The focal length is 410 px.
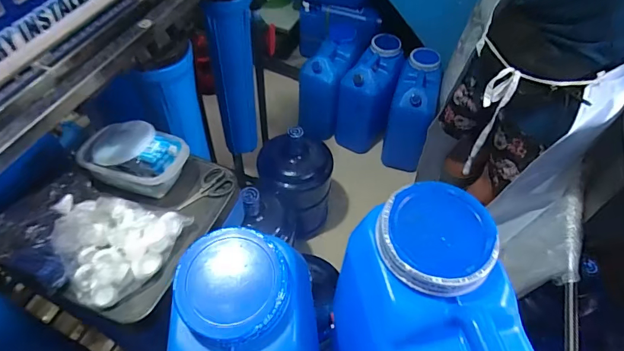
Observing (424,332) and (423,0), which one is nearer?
(424,332)

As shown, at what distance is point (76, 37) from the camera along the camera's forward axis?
0.652 m

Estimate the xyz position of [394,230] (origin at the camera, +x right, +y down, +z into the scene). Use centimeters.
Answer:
(8.4, 5.7, 41.7)

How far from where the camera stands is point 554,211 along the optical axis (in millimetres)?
1067

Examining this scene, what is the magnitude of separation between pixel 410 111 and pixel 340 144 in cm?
40.7

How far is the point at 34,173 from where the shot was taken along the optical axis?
0.795 m

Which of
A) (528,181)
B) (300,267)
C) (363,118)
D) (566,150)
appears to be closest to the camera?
(300,267)

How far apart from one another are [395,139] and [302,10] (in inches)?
35.71

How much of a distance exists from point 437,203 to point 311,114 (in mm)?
1369

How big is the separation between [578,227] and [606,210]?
71 mm

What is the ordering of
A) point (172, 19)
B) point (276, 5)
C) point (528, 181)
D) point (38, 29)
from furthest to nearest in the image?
point (276, 5) → point (528, 181) → point (172, 19) → point (38, 29)

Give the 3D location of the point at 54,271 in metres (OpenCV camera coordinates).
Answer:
(-0.397, 0.147, 0.624)

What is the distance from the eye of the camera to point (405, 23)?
6.064 feet

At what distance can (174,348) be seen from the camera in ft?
1.413

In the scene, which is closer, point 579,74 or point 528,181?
point 579,74

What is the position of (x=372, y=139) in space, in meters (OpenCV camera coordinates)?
(0.258, -0.156, 1.737)

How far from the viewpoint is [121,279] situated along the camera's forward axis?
621mm

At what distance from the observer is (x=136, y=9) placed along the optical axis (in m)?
0.698

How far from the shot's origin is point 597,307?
1.114 metres

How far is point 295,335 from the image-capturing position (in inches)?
17.08

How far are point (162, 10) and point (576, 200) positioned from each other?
3.438 feet

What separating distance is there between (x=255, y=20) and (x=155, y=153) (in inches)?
20.27

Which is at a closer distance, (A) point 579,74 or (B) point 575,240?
(A) point 579,74
